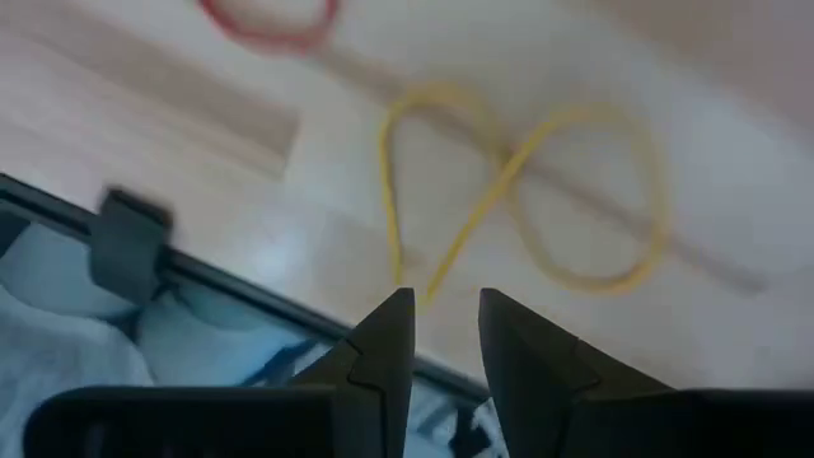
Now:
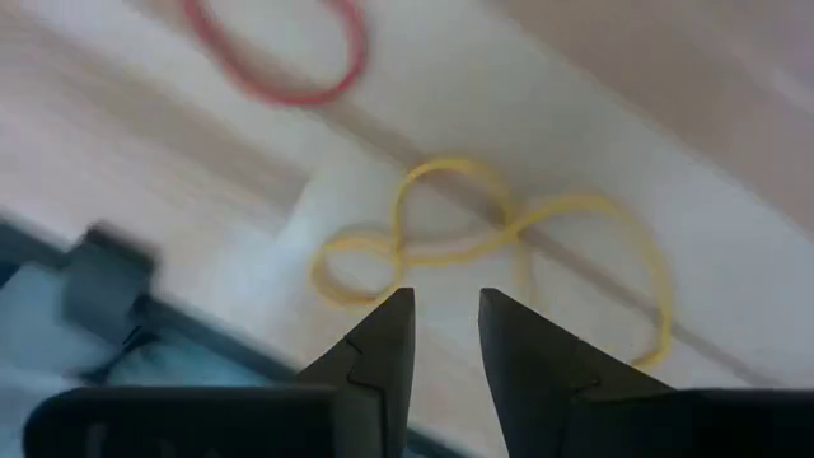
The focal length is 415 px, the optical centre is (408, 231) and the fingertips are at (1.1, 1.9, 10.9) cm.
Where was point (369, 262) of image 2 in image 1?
[363, 204]
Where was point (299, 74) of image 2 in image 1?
[280, 15]
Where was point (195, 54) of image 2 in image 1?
[186, 4]
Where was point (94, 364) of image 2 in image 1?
[125, 309]
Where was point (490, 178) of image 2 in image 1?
[474, 104]
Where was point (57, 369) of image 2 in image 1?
[88, 314]
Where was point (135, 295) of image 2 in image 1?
[156, 251]
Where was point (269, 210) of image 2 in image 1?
[267, 159]
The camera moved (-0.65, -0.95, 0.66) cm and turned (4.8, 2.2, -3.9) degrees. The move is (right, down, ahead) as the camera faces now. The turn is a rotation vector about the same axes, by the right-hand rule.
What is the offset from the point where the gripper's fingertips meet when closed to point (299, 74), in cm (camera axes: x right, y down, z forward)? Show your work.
Match in image 1: (280, 15)
Lens distortion: small
With the camera's turn undone = (280, 15) rotated by (-4.8, -2.2, 3.9) degrees = (281, 47)
Shift in y = 47 - 74 = -27 px
Pixels from centre = 47 - 231 = -184 px
Depth = (focal length × move down - pixels from centre × move ahead) / shift = (415 × (-0.95) - (-184) × 0.66) / (-27) = (-394.25 - (-121.44)) / (-27) = -272.81 / (-27) = 10.1 cm
Right of the camera = (x - centre x) × depth / focal length = (299 - 408) × 10.1 / 415 = -2.7 cm
Down from the camera = (y - centre y) × depth / focal length = (74 - 231) × 10.1 / 415 = -3.8 cm
From the fingertips = (right, down, depth) - fingertips = (-2.7, -3.8, 10.1) - (1.1, 1.9, 10.9) = (-3.8, -5.7, -0.8) cm
If I closed now, would that point be between the fingertips? no
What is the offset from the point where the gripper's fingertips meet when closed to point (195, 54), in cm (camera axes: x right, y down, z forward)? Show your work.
Match in image 1: (186, 4)
Lens distortion: small
With the camera's turn undone = (186, 4) rotated by (-4.8, -2.2, 3.9) degrees = (190, 29)
Shift in y = 29 - 54 = -25 px
Pixels from centre = 29 - 231 = -202 px
Depth = (focal length × move down - pixels from centre × move ahead) / shift = (415 × (-0.95) - (-202) × 0.66) / (-25) = (-394.25 - (-133.32)) / (-25) = -260.93 / (-25) = 10.4 cm
Right of the camera = (x - centre x) × depth / focal length = (195 - 408) × 10.4 / 415 = -5.3 cm
Down from the camera = (y - centre y) × depth / focal length = (54 - 231) × 10.4 / 415 = -4.4 cm
From the fingertips = (right, down, depth) - fingertips = (-5.3, -4.4, 10.4) - (1.1, 1.9, 10.9) = (-6.4, -6.3, -0.5) cm
If I closed now, would that point be between the fingertips? no
